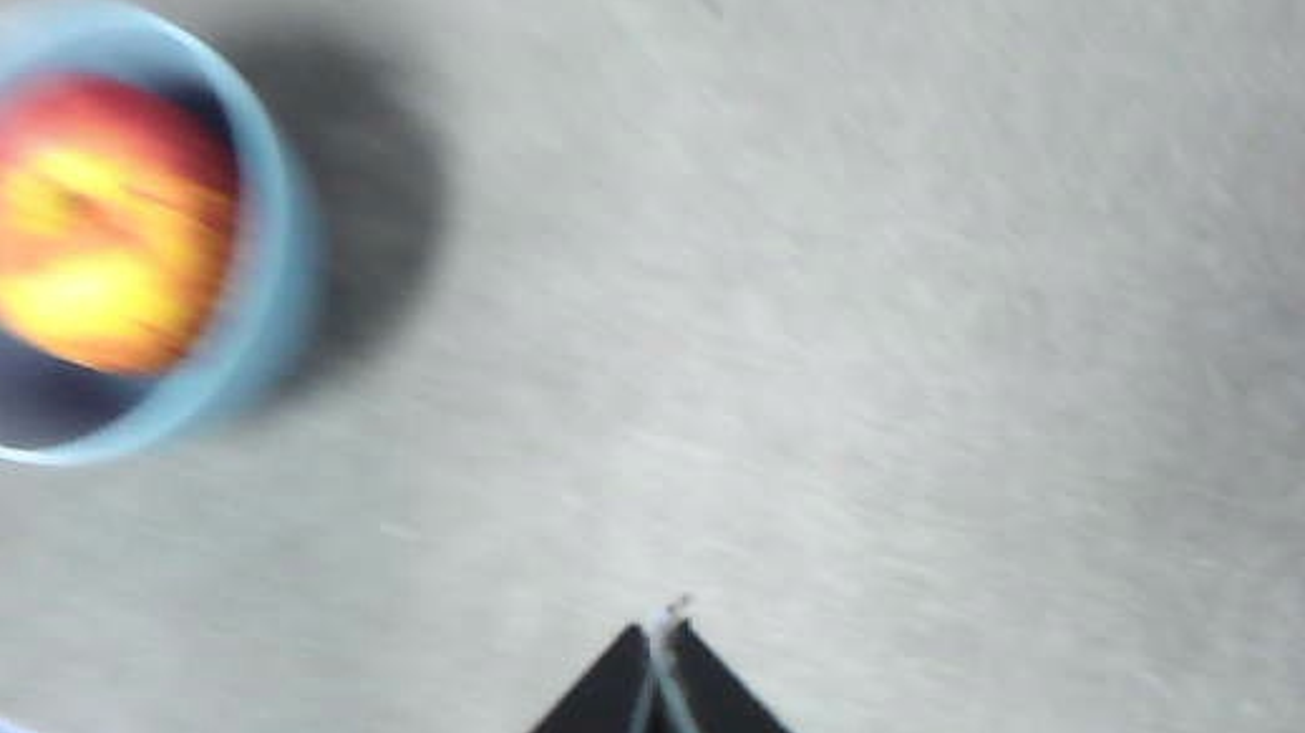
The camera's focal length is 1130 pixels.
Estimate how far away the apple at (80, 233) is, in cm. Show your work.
True size ≈ 7.1 cm
Edges: (42, 349), (130, 86)
Size in the image = sqrt((130 - 42)^2 + (349 - 86)^2) = 277 px
Depth = focal length * true size / size in the image = 1130 * 7.1 / 277 = 29.0 cm
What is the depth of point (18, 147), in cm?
28.9
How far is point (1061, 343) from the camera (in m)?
0.278
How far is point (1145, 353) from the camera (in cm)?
27.2
